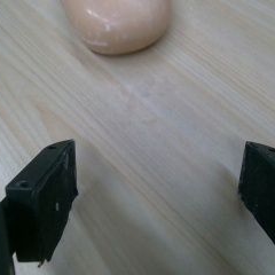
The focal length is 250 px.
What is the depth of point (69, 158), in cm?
8.5
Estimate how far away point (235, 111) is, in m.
0.12
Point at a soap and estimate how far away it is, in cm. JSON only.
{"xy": [120, 22], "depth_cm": 11.7}
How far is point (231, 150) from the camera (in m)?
0.11
